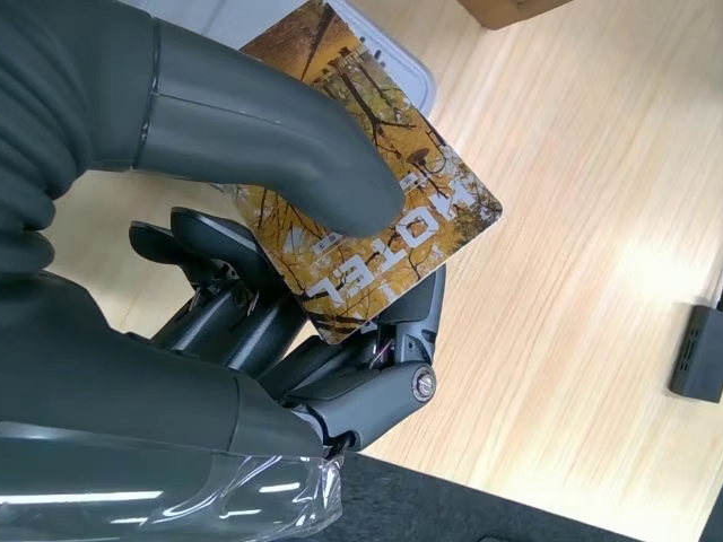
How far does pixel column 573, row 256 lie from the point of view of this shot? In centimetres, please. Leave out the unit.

31.2

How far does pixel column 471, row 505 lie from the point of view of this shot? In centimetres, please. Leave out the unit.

132.2

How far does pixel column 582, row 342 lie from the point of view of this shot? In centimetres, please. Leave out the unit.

32.5

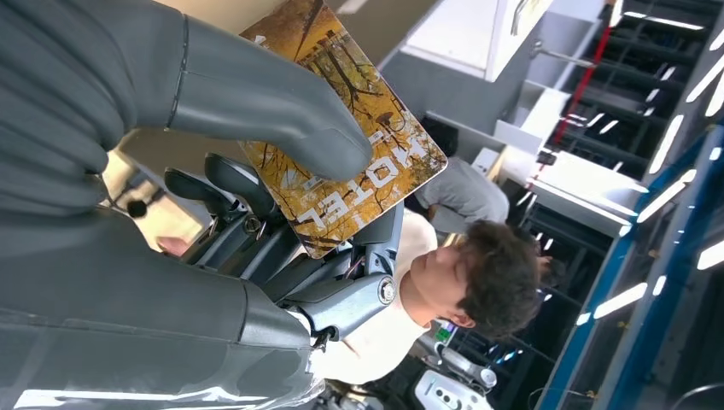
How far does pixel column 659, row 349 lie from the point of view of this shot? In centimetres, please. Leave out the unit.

366.9

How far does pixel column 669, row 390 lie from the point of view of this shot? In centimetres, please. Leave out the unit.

327.5

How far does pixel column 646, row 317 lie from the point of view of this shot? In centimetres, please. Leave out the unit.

377.4

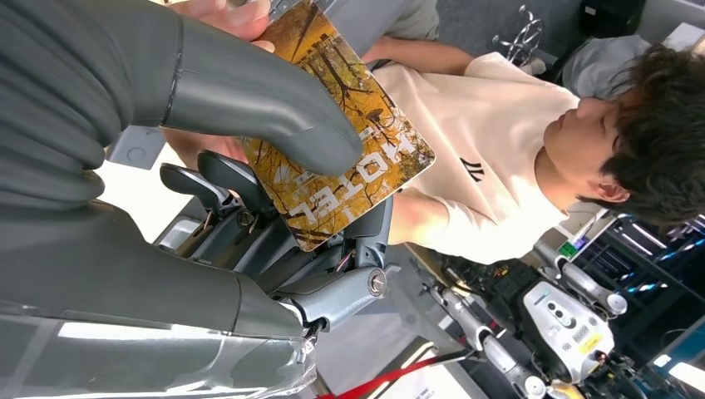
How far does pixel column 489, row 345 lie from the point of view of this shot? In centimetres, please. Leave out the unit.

166.7

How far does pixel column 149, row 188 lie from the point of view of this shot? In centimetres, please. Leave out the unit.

49.4

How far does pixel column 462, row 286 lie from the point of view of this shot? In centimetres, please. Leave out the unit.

192.7

